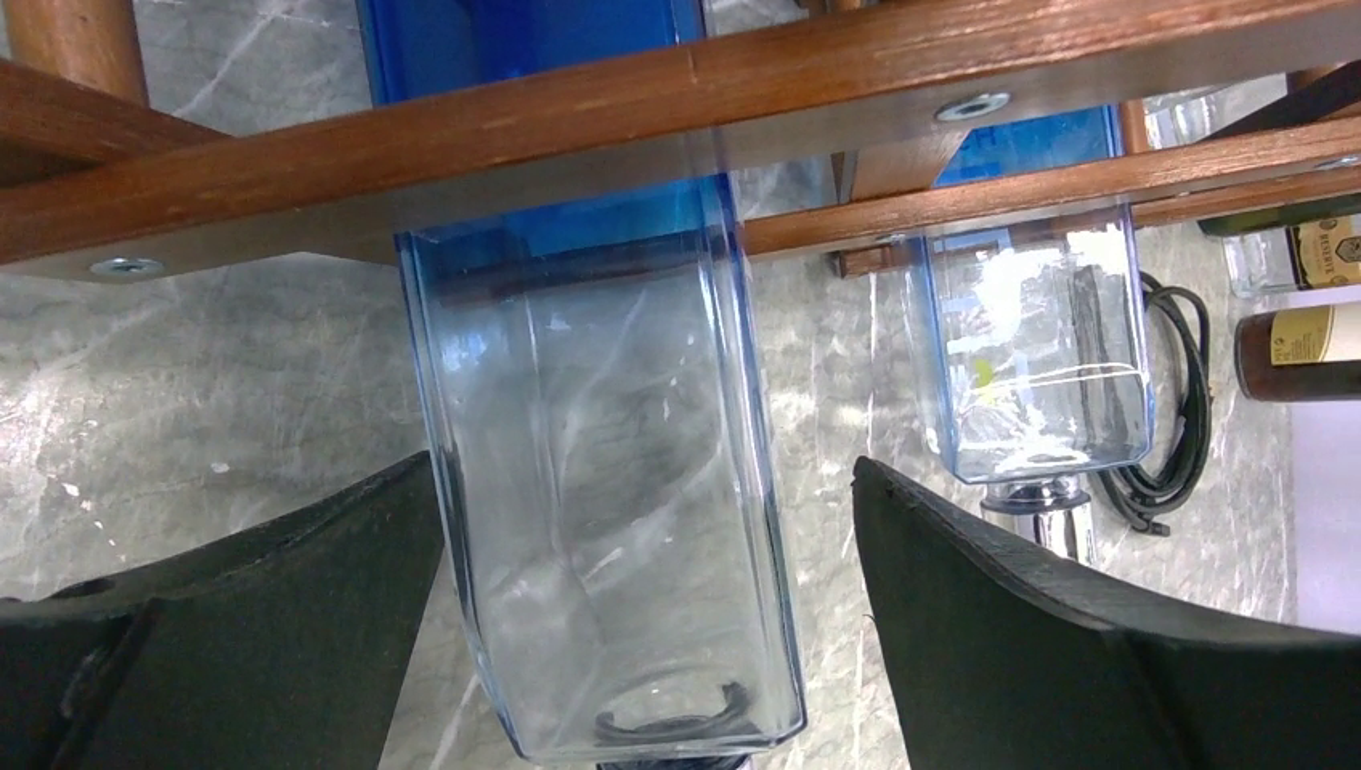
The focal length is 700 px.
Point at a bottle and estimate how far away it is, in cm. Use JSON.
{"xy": [1297, 345], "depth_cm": 52.6}
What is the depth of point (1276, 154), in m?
0.16
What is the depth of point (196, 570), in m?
0.08
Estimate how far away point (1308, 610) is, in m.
0.63
